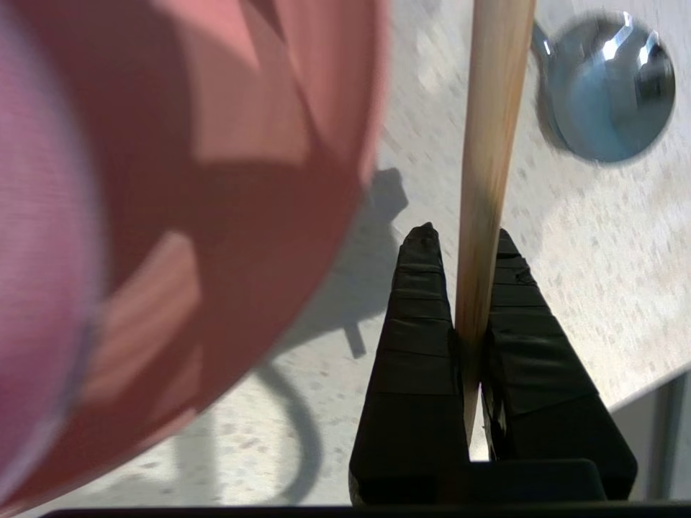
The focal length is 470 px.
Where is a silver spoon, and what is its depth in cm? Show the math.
Position in the image: (607, 65)
Opposite edges: (544, 98), (673, 75)
Size in the image = √((673 - 544)² + (98 - 75)²) = 131 px
Actual size ≈ 5.1 cm
Distance = focal length × actual size / size in the image = 470 × 5.1 / 131 = 18.3 cm
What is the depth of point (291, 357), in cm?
16.1
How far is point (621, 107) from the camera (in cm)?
17.7
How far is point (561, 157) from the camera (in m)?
0.188
